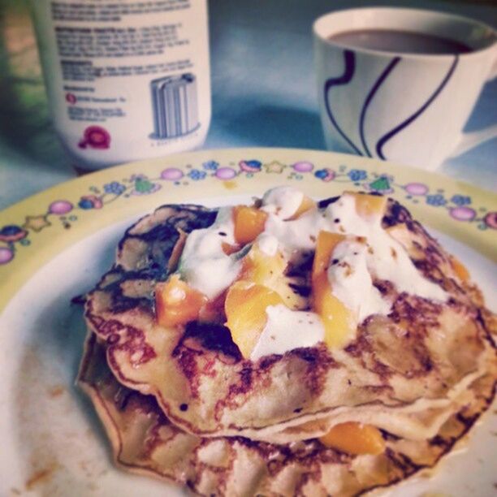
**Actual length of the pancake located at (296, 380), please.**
About 13.5 cm.

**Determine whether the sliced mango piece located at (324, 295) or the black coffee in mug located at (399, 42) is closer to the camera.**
The sliced mango piece.

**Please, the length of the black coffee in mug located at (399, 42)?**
About 7.2 cm.

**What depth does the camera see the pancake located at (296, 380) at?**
About 29.2 cm.

